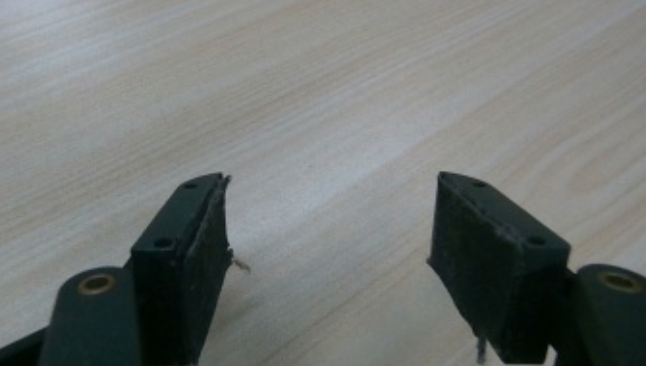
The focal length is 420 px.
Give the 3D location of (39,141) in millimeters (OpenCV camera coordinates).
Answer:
(-90, -13, 127)

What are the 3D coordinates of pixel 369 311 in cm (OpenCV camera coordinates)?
(1.3, 3.6, 12.0)

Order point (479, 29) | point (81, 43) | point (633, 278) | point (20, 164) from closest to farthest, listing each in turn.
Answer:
point (633, 278) → point (20, 164) → point (81, 43) → point (479, 29)

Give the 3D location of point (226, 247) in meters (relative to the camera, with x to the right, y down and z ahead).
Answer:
(-0.027, 0.018, 0.116)

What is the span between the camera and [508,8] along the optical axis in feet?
0.633

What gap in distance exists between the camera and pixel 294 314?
0.116 meters

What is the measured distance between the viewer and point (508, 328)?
7.4cm

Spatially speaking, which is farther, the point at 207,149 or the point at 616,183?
the point at 616,183

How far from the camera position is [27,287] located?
107 millimetres

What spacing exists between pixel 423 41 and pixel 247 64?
0.074 meters

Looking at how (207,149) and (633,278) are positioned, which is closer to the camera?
(633,278)

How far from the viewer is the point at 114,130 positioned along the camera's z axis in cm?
13.3

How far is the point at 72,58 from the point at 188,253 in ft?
0.378

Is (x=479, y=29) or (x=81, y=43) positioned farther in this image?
(x=479, y=29)

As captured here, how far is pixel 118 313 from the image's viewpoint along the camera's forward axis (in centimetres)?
5.7

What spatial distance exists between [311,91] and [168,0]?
0.071 m

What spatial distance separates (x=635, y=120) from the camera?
17.2 centimetres

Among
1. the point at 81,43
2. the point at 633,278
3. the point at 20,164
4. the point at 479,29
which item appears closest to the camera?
the point at 633,278

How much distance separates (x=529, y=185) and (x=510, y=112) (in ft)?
0.103

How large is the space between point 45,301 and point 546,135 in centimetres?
17.3

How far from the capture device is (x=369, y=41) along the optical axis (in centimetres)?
16.9

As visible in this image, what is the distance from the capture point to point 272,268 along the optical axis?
0.121 meters
